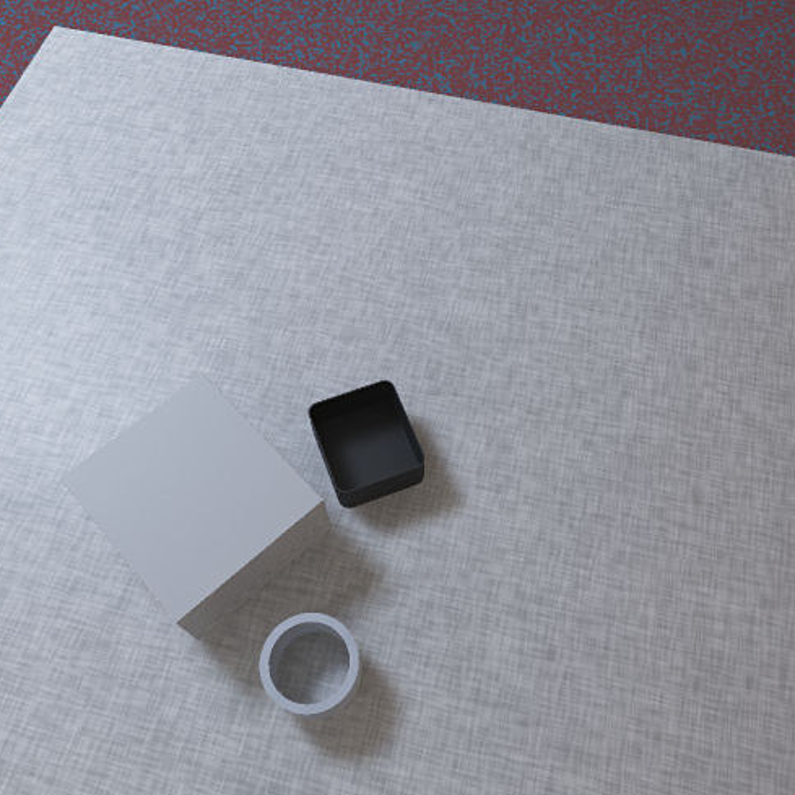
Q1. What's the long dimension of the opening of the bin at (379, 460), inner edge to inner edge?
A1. 10.9 cm.

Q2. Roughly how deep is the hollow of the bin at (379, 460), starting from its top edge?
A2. 4.6 cm.

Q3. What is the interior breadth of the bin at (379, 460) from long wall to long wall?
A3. 9.6 cm.

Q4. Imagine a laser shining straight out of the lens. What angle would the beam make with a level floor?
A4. 61°.

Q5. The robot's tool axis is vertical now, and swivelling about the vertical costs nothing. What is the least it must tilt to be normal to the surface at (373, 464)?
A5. 0°.

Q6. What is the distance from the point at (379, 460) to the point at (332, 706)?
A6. 27.3 cm.

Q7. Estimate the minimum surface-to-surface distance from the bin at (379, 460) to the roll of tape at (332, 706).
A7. 12.7 cm.

